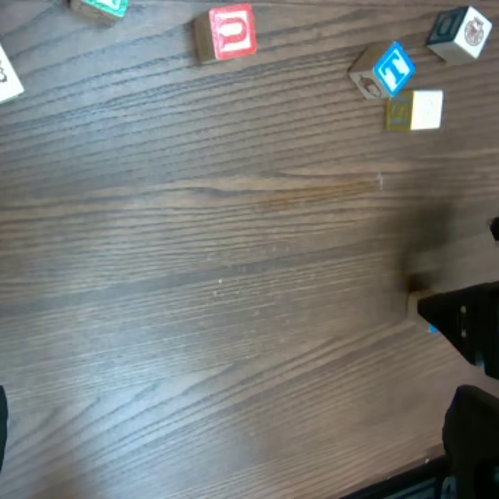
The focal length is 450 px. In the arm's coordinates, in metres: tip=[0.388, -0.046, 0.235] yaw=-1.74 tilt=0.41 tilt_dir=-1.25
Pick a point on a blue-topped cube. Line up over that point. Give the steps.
Blue-topped cube: at (381, 69)
Spot straight below the gripper: (79, 211)
Gap right in the picture ≈ 0.223 m
Gap up in the picture ≈ 0.101 m
Picture right, in the arm's axes = (cos(yaw), sin(yaw)) = (cos(-1.74), sin(-1.74)) = (-0.168, -0.986)
Picture up, in the arm's axes = (-sin(yaw), cos(yaw)) = (0.986, -0.168)
Move = gap right × picture right + gap up × picture up = 0.223 × (-0.168, -0.986) + 0.101 × (0.986, -0.168) = (0.062, -0.237) m
New position = tip + move = (0.388, -0.046) + (0.062, -0.237) = (0.450, -0.283) m
Length of the move = √(0.062² + (-0.237)²) = 0.245 m
Already lined up (within 0.02 m)? 0.245 ≥ 0.02, so no
